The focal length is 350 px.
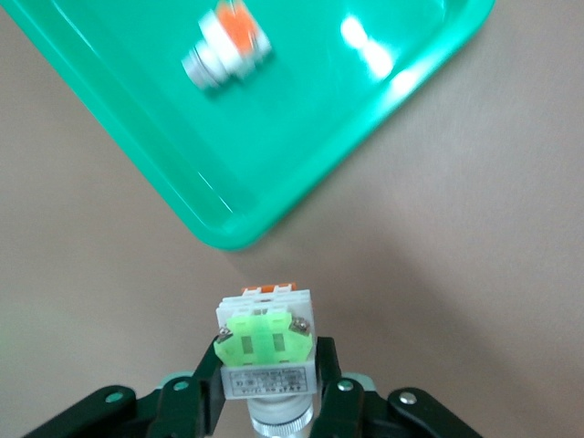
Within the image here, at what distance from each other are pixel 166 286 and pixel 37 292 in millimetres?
156

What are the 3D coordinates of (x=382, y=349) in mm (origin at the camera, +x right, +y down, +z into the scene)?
(69, 99, 275)

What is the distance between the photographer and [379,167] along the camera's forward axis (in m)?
0.256

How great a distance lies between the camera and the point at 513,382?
0.253 metres

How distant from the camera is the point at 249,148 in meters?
0.279

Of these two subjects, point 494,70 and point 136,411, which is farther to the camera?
point 494,70

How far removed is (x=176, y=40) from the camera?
0.282 m

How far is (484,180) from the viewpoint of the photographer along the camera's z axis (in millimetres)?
239

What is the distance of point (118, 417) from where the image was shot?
102 millimetres

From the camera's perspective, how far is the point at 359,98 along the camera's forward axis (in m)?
0.252

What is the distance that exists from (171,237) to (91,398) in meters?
0.210

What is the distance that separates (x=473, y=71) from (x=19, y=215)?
0.423 m

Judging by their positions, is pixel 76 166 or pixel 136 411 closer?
pixel 136 411

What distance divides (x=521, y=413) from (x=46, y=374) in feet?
1.466

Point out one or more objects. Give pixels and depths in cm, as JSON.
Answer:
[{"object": "green tray", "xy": [301, 147], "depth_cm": 26.8}]

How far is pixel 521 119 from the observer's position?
0.749 feet

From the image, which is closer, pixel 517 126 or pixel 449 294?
pixel 517 126

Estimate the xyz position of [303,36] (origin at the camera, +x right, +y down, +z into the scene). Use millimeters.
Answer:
(6, -136, 257)
